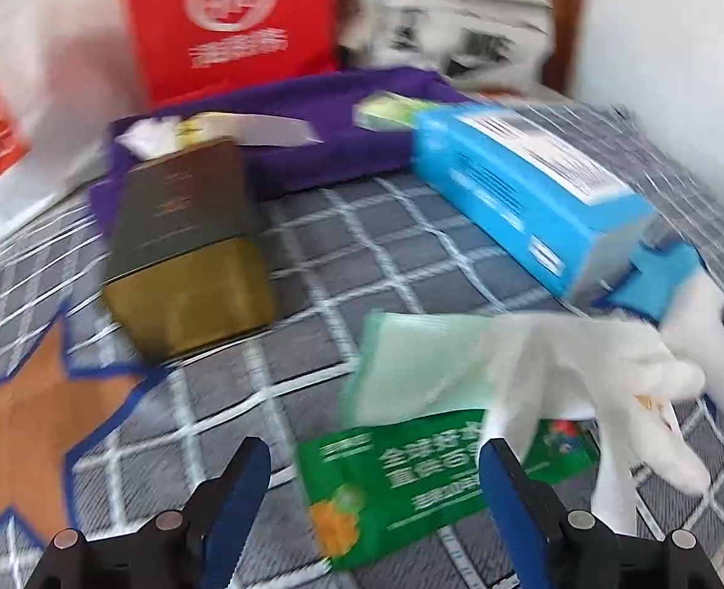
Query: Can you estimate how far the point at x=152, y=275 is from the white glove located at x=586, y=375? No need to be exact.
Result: About 19 centimeters.
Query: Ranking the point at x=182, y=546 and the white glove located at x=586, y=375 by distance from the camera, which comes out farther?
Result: The white glove located at x=586, y=375.
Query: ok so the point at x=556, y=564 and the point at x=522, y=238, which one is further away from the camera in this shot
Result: The point at x=522, y=238.
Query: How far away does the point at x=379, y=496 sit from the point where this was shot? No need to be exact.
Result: About 13 centimeters.
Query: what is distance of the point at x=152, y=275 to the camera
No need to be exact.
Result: About 14 centimeters.
